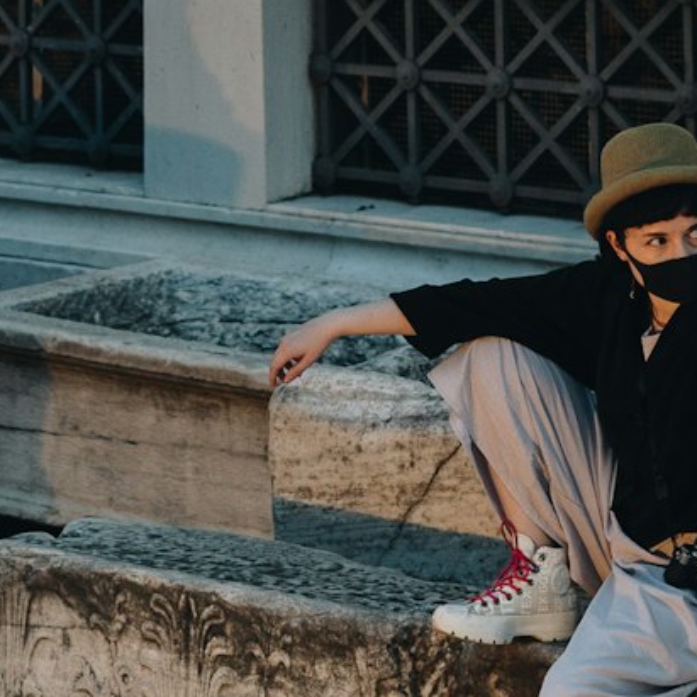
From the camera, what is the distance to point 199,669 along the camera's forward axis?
559cm

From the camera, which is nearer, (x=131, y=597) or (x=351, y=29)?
(x=131, y=597)

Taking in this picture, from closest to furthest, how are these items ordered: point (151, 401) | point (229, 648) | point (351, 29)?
point (229, 648) → point (151, 401) → point (351, 29)

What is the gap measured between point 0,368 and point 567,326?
9.57ft

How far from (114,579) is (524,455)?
0.83 metres

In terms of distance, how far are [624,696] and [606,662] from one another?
0.21 feet

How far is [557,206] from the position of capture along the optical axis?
8830 millimetres

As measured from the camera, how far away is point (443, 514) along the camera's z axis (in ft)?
19.7

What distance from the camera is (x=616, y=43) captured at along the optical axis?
8657 millimetres

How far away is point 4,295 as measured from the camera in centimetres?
819

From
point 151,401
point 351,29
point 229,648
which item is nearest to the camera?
point 229,648

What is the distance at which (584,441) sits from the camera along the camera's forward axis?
546 cm

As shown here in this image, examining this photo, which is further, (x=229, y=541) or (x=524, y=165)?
(x=524, y=165)

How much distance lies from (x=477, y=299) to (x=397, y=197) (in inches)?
144

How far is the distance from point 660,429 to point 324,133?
420 cm

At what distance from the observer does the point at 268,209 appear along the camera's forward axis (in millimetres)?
9174

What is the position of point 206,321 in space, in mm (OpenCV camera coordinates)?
(-378, -72, 8171)

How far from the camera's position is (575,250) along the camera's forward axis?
851 cm

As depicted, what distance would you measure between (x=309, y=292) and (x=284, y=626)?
2750 mm

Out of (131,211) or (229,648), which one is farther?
(131,211)

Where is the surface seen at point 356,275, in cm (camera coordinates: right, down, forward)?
(2, -21, 893)

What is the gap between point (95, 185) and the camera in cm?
967

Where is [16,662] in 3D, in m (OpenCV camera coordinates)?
(-0.64, 0.60, 5.87)
